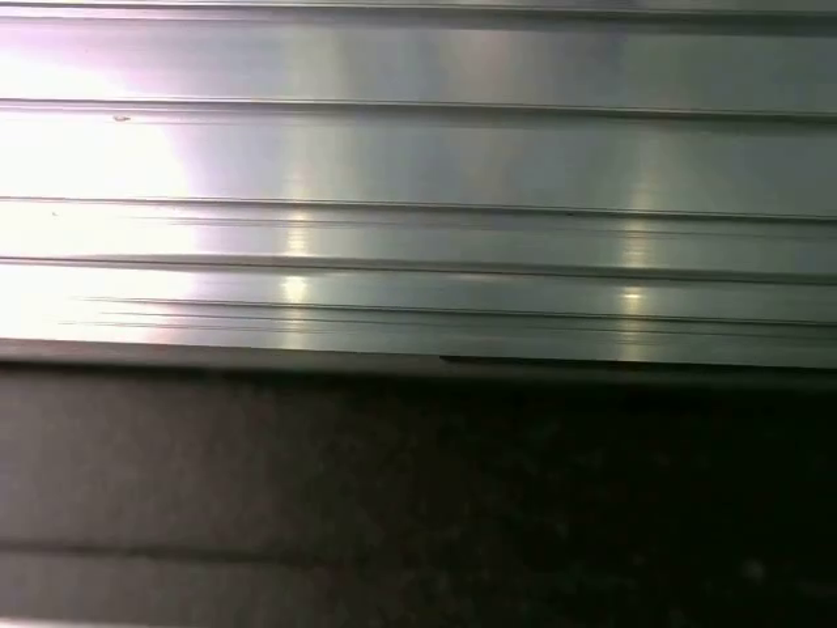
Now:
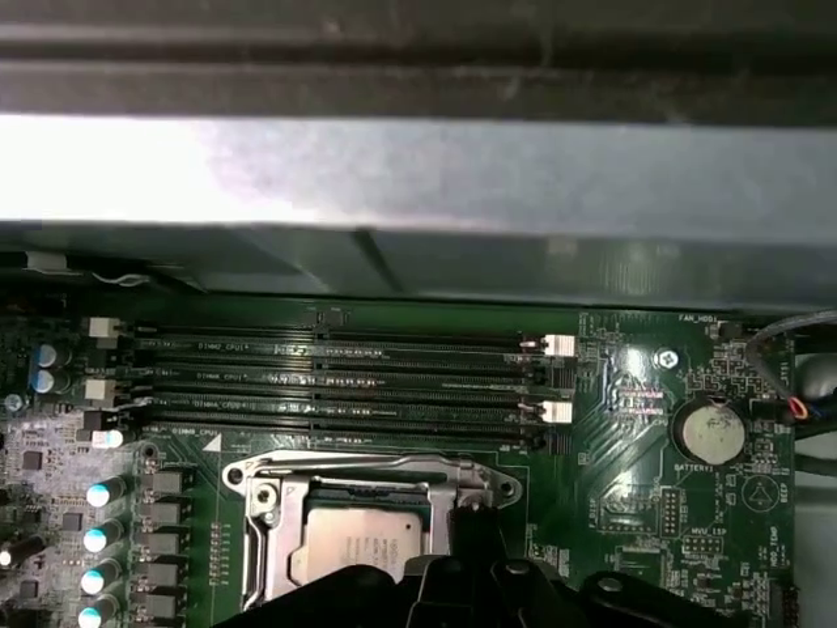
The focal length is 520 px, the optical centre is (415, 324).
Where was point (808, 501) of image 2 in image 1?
out of view
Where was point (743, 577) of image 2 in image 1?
out of view
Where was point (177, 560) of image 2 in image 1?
out of view
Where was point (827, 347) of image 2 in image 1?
out of view
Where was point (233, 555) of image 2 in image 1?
out of view
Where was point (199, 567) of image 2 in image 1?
out of view
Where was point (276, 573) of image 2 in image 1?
out of view
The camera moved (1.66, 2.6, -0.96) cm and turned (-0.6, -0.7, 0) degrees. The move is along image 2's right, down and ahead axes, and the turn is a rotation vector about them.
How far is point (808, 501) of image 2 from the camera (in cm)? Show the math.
In image 1: out of view, so can't triangulate
Depth by eye ≈ 18.6 cm
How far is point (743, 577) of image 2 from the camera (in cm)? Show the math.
In image 1: out of view, so can't triangulate
Depth by eye ≈ 17.2 cm
